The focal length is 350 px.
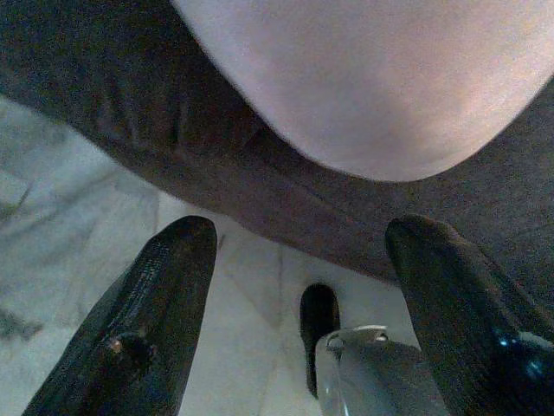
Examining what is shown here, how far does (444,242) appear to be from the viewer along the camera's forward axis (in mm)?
76

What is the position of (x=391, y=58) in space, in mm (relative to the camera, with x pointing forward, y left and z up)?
(93, -31, 40)

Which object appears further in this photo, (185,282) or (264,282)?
(264,282)

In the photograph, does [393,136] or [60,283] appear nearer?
[393,136]

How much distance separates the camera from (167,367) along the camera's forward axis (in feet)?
0.22

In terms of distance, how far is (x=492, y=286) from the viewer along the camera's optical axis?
0.206 feet

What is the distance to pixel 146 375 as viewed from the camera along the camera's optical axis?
0.201ft

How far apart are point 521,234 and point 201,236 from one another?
0.775ft

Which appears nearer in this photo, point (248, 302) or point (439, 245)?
point (439, 245)

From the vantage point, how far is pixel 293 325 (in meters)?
0.64

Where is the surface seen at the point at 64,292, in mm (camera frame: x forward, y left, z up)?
(662, 412, -163)

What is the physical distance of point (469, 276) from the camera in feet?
0.21

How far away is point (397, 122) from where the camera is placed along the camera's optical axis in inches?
4.25

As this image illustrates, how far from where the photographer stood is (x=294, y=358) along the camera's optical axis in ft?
2.04

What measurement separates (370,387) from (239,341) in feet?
1.46

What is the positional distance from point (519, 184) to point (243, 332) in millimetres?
523

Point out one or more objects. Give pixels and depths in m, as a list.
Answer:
- pale tiled floor [77,226]: 0.680 m
